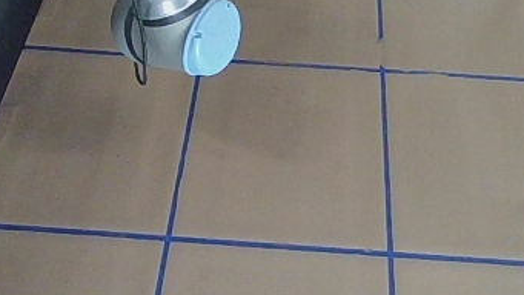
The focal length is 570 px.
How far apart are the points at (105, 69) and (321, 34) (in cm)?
49.1
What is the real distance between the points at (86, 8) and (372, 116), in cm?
71.5
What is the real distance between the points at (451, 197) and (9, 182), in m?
0.842
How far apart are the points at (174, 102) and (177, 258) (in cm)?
33.2
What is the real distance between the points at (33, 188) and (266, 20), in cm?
61.1
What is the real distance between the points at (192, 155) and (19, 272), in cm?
36.5
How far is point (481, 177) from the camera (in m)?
1.097
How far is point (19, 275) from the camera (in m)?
0.988
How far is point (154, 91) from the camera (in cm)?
121.2
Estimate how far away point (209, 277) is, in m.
0.987
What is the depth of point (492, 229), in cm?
103.8
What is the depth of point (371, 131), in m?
1.157
